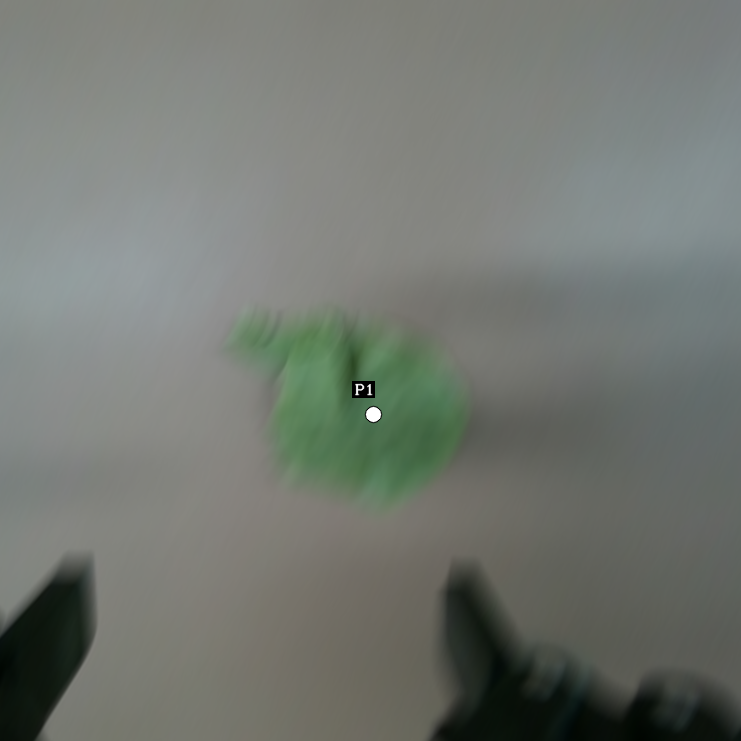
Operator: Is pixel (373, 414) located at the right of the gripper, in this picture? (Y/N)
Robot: Y
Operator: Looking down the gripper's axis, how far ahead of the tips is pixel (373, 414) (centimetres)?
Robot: ~18.9 cm
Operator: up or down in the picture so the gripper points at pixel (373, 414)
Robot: up
